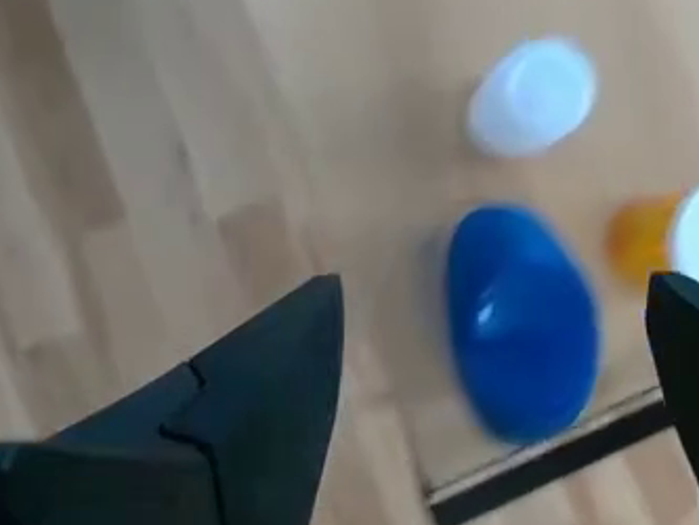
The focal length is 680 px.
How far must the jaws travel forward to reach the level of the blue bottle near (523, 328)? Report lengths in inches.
2.2 in

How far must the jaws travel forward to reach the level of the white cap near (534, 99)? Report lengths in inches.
4.6 in

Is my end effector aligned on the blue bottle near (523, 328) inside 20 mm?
no

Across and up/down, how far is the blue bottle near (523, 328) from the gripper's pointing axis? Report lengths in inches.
0.4 in to the right; 1.7 in down

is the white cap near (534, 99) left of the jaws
no

